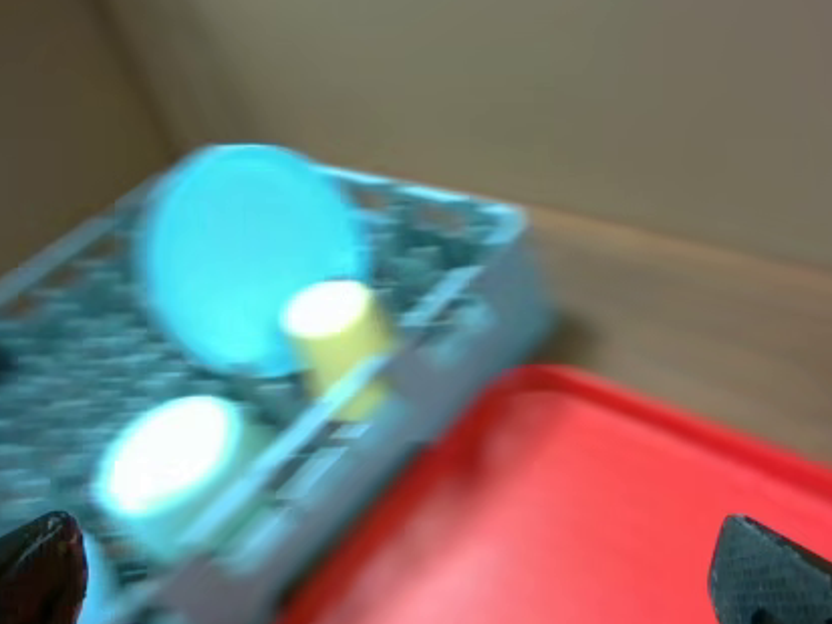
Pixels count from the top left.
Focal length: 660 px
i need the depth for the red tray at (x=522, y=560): 15 in
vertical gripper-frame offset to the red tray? Down 9 in
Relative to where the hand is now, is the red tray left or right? Right
